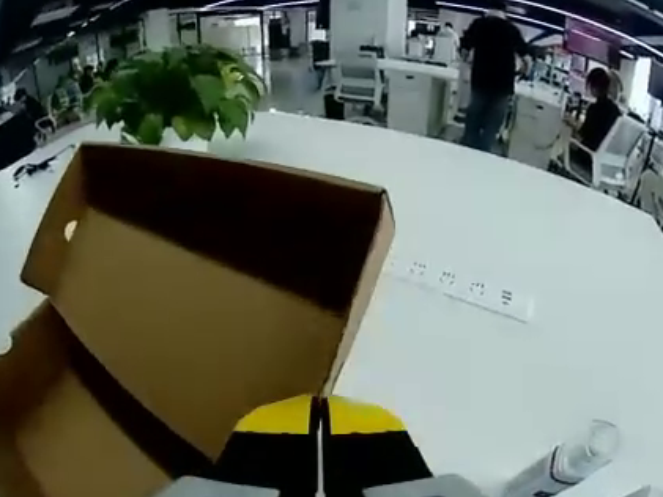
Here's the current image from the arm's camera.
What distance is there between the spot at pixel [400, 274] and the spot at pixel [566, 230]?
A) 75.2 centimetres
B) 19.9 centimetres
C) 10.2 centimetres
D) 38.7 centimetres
D
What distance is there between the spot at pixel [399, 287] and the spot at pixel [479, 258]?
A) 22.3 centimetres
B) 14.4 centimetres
B
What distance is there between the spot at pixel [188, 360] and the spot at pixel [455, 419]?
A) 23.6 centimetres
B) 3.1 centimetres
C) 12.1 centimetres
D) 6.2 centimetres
A
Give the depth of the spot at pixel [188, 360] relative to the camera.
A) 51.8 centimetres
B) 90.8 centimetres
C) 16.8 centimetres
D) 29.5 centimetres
C
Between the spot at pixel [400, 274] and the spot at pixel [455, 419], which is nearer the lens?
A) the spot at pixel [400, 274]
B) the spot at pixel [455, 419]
B
